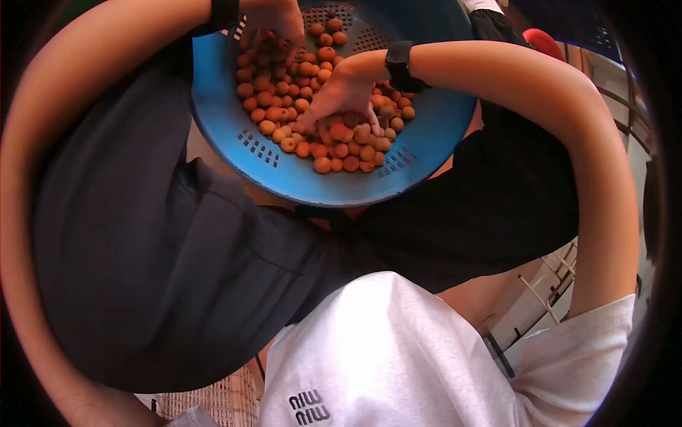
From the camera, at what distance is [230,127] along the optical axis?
9.15 inches

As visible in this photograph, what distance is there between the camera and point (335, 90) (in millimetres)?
209

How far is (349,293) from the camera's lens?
0.596ft

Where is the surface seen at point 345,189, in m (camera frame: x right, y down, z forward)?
(0.025, -0.031, 0.296)

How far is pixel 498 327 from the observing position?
1543mm

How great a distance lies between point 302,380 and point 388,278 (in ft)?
0.421

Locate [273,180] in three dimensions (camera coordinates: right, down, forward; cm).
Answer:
(-6.4, -3.8, 25.4)

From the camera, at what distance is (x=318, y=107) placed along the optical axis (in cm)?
23.6

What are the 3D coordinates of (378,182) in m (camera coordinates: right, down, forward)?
(0.073, -0.042, 0.299)

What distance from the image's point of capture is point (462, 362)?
109 mm

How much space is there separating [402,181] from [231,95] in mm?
259

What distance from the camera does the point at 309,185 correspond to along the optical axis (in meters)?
0.286

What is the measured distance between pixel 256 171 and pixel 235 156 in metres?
0.031

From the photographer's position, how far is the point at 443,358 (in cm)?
11.5

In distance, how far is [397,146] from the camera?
12.72 inches
